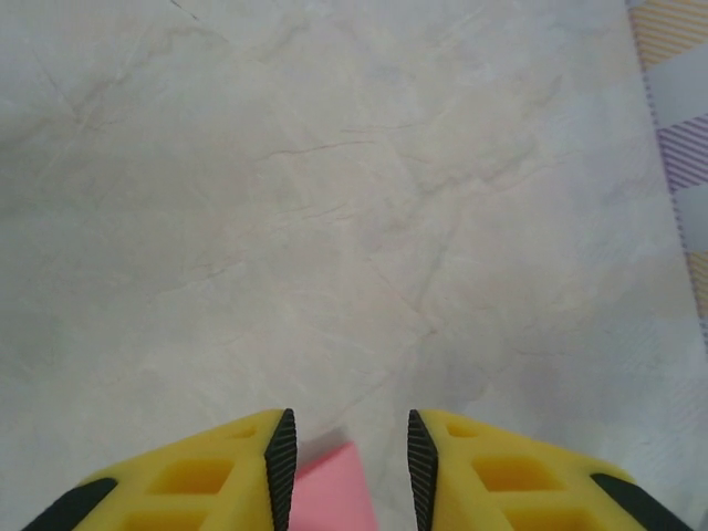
Operator: Measure the point at <306, 424> to the point at <444, 167>, straight line.
a: 17.3 centimetres b: 12.1 centimetres c: 5.9 centimetres d: 8.5 centimetres
Robot: a: 17.3 centimetres
Operator: Hey, which is nearer the camera, the point at <378, 225> or the point at <444, 167>?
a: the point at <378, 225> b: the point at <444, 167>
Robot: a: the point at <378, 225>
Operator: Depth difference? the point at <581, 55> vs. the point at <137, 416>.
a: 28.6 centimetres b: 80.9 centimetres c: 48.1 centimetres
Robot: a: 28.6 centimetres
Operator: Estimate depth: the point at <306, 424>.
a: 152.6 centimetres b: 18.7 centimetres c: 37.6 centimetres d: 75.8 centimetres
Robot: b: 18.7 centimetres
Operator: the point at <558, 441> vs the point at <69, 141>, which is further away
a: the point at <558, 441> b: the point at <69, 141>
Robot: a: the point at <558, 441>
Operator: How far would I have to move to get from the point at <558, 441> to the point at <137, 416> in a straight line?
a: 27.9 centimetres b: 41.6 centimetres c: 62.0 centimetres d: 92.4 centimetres
Robot: a: 27.9 centimetres
Operator: What distance separates the point at <581, 55> from the point at <69, 141>?
a: 47.0 centimetres b: 83.5 centimetres c: 26.4 centimetres d: 148.4 centimetres
Robot: a: 47.0 centimetres
